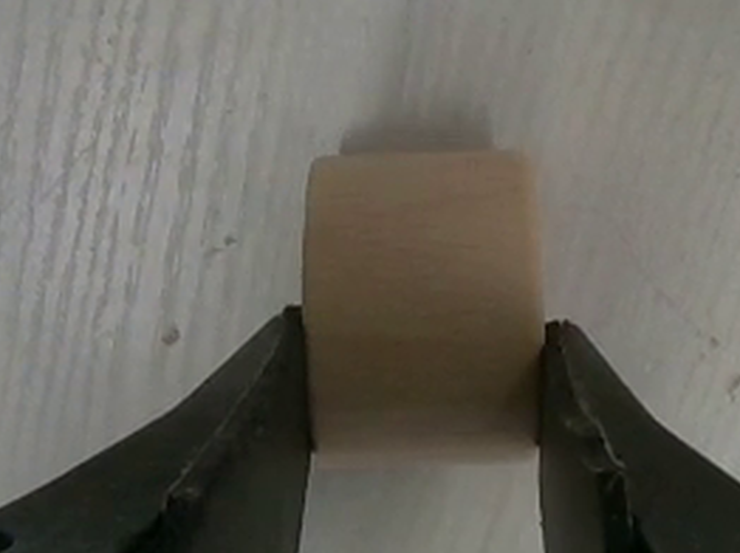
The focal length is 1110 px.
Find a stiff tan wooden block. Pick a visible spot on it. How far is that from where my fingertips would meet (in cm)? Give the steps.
Where the fingertips would meet: at (428, 345), depth: about 14.9 cm
Stiff tan wooden block: at (422, 241), depth: about 13.7 cm
Forward = object depth - fingertip depth = 13.7 - 14.9 = -1.2 cm
Right of the fingertips: about 0.0 cm
Down from the fingertips: about -1.4 cm
Straight-line distance = sqrt(forward^2 + right^2 + down^2) = sqrt((-1.2)^2 + 0.0^2 + (-1.4)^2) = 1.8 cm
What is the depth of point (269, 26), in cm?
15.7
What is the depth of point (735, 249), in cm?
16.6
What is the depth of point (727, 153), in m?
0.163
